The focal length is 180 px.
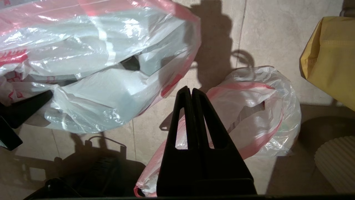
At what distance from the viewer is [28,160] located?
707 millimetres

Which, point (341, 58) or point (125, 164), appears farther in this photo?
point (125, 164)

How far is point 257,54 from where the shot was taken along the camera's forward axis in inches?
18.49

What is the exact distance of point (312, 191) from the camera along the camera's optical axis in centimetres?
60.9

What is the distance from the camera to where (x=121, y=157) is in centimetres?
62.6

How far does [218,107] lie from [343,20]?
0.320m

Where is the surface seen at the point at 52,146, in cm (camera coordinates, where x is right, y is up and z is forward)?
(-46.9, -17.2, 66.8)

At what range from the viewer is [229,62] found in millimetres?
484

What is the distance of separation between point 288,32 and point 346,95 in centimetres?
19.4

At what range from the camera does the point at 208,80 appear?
0.508m

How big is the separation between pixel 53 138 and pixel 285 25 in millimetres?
815

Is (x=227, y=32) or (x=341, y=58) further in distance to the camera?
(x=227, y=32)

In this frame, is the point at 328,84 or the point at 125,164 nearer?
the point at 328,84

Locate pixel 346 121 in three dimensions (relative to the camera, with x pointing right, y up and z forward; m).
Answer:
(0.456, -0.054, 0.475)

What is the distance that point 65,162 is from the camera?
0.686 m

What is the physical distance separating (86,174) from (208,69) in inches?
19.74

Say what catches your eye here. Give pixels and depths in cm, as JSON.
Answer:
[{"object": "full trash bag", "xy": [257, 116], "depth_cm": 39.8}]

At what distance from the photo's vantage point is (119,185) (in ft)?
2.002
